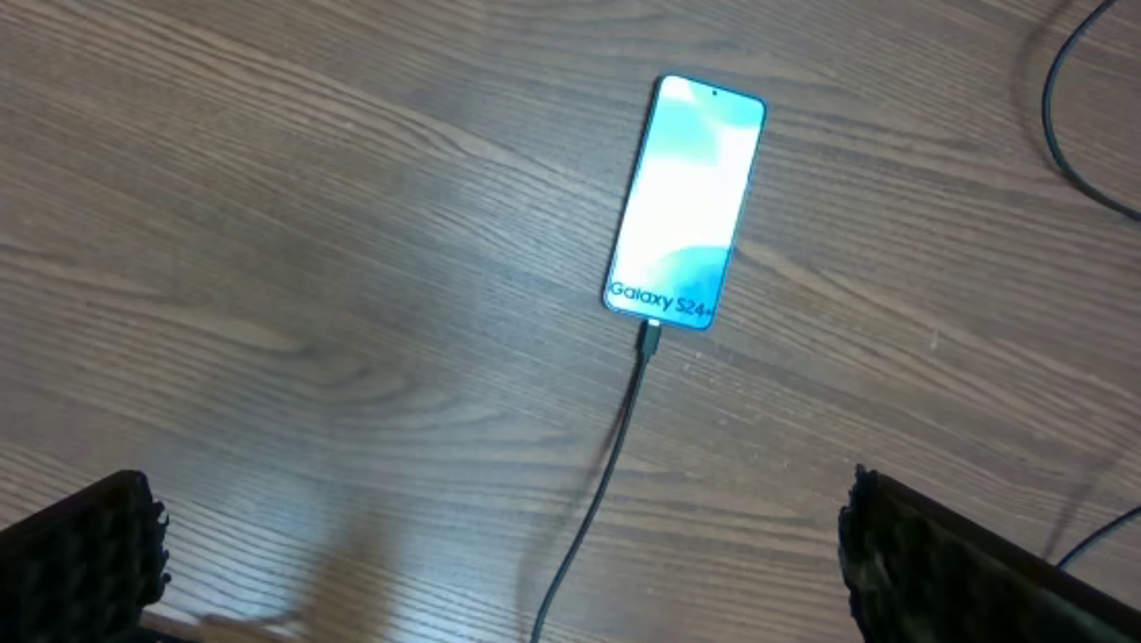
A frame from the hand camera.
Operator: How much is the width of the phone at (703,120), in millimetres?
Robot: 74 millimetres.
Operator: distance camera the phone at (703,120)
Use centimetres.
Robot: 43.2 centimetres.
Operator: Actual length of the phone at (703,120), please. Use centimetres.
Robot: 15.4 centimetres.
